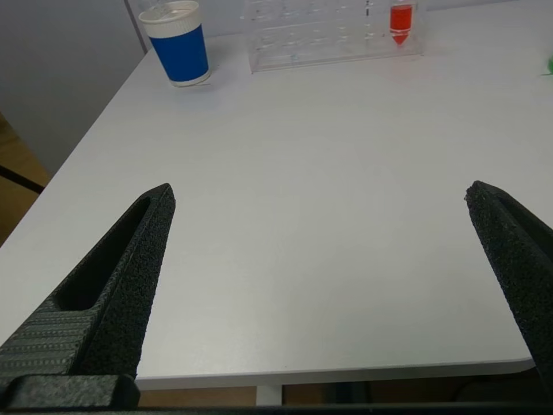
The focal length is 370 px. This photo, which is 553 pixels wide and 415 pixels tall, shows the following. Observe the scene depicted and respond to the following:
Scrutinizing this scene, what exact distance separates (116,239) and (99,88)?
850mm

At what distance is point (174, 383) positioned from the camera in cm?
23.7

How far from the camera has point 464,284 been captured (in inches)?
9.55

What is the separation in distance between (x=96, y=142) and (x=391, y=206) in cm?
35.1

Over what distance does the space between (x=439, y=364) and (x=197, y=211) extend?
0.225 metres

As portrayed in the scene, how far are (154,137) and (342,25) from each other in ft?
0.983

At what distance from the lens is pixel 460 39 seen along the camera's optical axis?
0.513 m

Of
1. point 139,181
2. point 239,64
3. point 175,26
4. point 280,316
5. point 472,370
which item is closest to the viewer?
point 472,370

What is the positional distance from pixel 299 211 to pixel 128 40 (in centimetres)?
59.4

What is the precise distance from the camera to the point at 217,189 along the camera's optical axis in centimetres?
35.4

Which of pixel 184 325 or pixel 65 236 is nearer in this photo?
pixel 184 325

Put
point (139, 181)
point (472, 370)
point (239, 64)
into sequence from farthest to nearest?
point (239, 64) > point (139, 181) > point (472, 370)

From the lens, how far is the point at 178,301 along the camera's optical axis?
27.2cm

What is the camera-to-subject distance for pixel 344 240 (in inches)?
11.26

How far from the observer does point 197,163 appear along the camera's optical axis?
389 millimetres

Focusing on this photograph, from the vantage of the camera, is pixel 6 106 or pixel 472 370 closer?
pixel 472 370

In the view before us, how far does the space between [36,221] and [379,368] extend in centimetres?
33.5

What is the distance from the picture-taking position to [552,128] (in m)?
0.341

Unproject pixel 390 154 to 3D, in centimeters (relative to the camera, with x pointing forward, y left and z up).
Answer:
(35.1, -10.9, 5.1)

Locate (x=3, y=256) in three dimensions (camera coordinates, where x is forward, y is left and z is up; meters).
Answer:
(0.338, 0.240, -0.043)

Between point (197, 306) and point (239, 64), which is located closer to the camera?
point (197, 306)

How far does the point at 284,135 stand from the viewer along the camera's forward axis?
40.1cm

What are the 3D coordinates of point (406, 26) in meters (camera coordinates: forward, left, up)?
(0.477, -0.172, 0.238)
